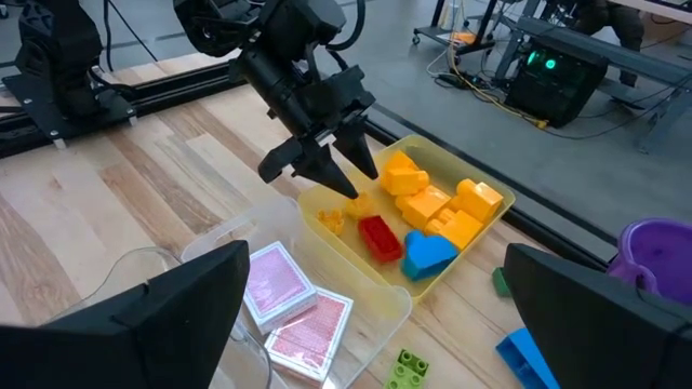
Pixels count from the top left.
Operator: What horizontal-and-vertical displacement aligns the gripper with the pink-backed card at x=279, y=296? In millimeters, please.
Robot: 79 mm left and 167 mm down in the end effector's frame.
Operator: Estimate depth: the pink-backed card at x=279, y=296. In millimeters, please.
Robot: Close to 359 mm.
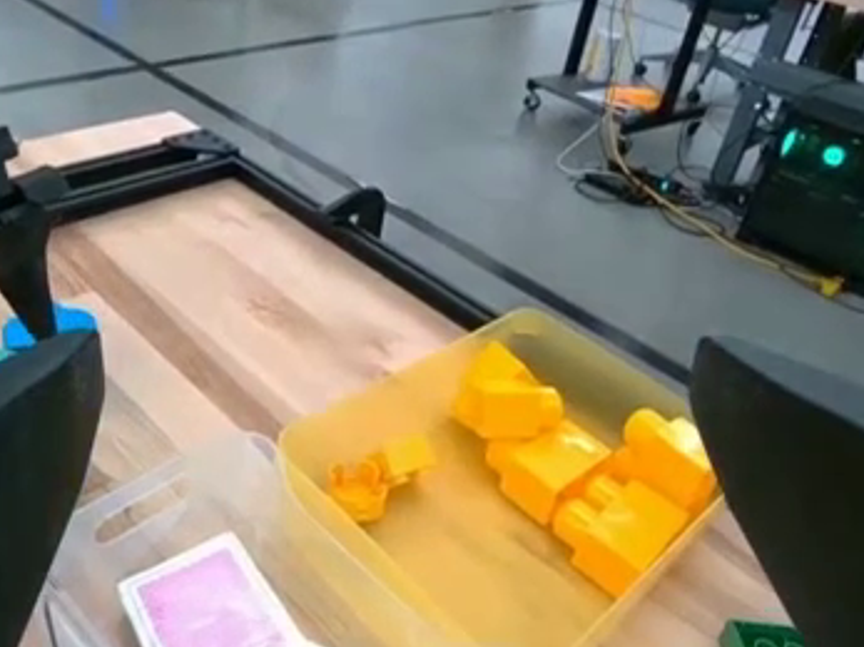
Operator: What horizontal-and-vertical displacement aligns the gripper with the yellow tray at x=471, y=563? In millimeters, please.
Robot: 75 mm right and 301 mm down in the end effector's frame.
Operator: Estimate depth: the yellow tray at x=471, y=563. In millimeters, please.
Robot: Close to 481 mm.
